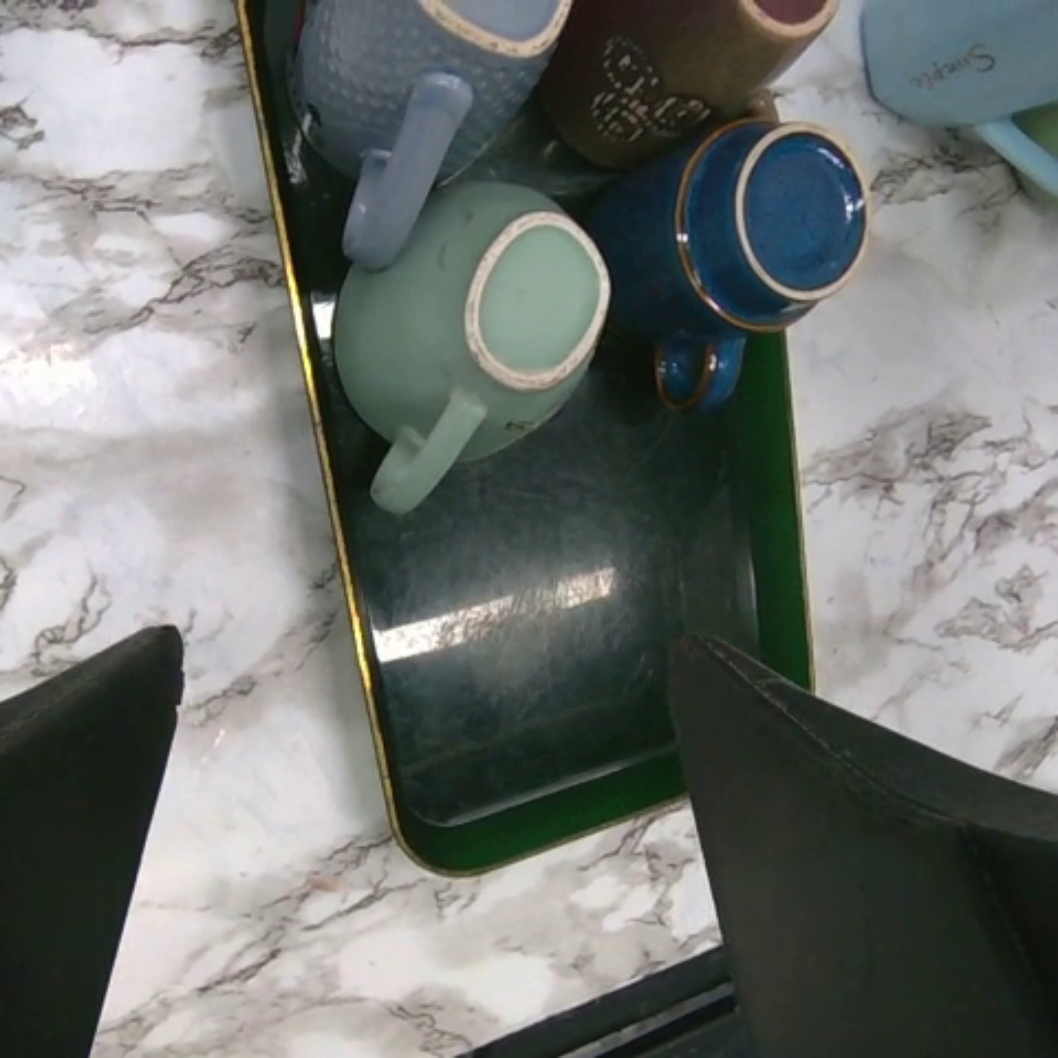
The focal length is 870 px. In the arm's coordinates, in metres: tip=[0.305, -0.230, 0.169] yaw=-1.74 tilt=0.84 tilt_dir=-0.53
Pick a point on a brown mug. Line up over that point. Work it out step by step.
Brown mug: at (675, 67)
Where the gripper would land: (275, 554)
Offset right in the picture ≈ 0.107 m
Offset up in the picture ≈ 0.145 m
Picture right, in the arm's axes = (cos(yaw), sin(yaw)) = (cos(-1.74), sin(-1.74)) = (-0.168, -0.986)
Picture up, in the arm's axes = (-sin(yaw), cos(yaw)) = (0.986, -0.168)
Move = offset right × picture right + offset up × picture up = 0.107 × (-0.168, -0.986) + 0.145 × (0.986, -0.168) = (0.125, -0.130) m
New position = tip + move = (0.305, -0.230) + (0.125, -0.130) = (0.430, -0.360) m
Distance to move = √(0.125² + (-0.130)²) = 0.180 m
Lined up to begin with (within 0.02 m)? 0.180 ≥ 0.02, so no
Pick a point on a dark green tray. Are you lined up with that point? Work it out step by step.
Dark green tray: at (587, 728)
Where the gripper would land: (275, 554)
Offset right in the picture ≈ 0.119 m
Offset up in the picture ≈ -0.075 m
Picture right, in the arm's axes = (cos(yaw), sin(yaw)) = (cos(-1.74), sin(-1.74)) = (-0.168, -0.986)
Picture up, in the arm's axes = (-sin(yaw), cos(yaw)) = (0.986, -0.168)
Move = offset right × picture right + offset up × picture up = 0.119 × (-0.168, -0.986) + (-0.075) × (0.986, -0.168) = (-0.094, -0.105) m
New position = tip + move = (0.305, -0.230) + (-0.094, -0.105) = (0.211, -0.335) m
Distance to move = √((-0.094)² + (-0.105)²) = 0.141 m
Lined up (within 0.02 m)? 0.141 ≥ 0.02, so no
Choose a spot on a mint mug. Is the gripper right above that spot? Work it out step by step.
Mint mug: at (477, 320)
Where the gripper would land: (275, 554)
Offset right in the picture ≈ 0.045 m
Offset up in the picture ≈ 0.070 m
Picture right, in the arm's axes = (cos(yaw), sin(yaw)) = (cos(-1.74), sin(-1.74)) = (-0.168, -0.986)
Picture up, in the arm's axes = (-sin(yaw), cos(yaw)) = (0.986, -0.168)
Move = offset right × picture right + offset up × picture up = 0.045 × (-0.168, -0.986) + 0.070 × (0.986, -0.168) = (0.061, -0.056) m
New position = tip + move = (0.305, -0.230) + (0.061, -0.056) = (0.366, -0.286) m
Distance to move = √(0.061² + (-0.056)²) = 0.083 m
Lined up (within 0.02 m)? 0.083 ≥ 0.02, so no
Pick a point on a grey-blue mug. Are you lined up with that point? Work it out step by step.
Grey-blue mug: at (411, 67)
Where the gripper would land: (275, 554)
Offset right in the picture ≈ 0.023 m
Offset up in the picture ≈ 0.129 m
Picture right, in the arm's axes = (cos(yaw), sin(yaw)) = (cos(-1.74), sin(-1.74)) = (-0.168, -0.986)
Picture up, in the arm's axes = (-sin(yaw), cos(yaw)) = (0.986, -0.168)
Move = offset right × picture right + offset up × picture up = 0.023 × (-0.168, -0.986) + 0.129 × (0.986, -0.168) = (0.123, -0.044) m
New position = tip + move = (0.305, -0.230) + (0.123, -0.044) = (0.428, -0.274) m
Distance to move = √(0.123² + (-0.044)²) = 0.131 m
Lined up (within 0.02 m)? 0.131 ≥ 0.02, so no
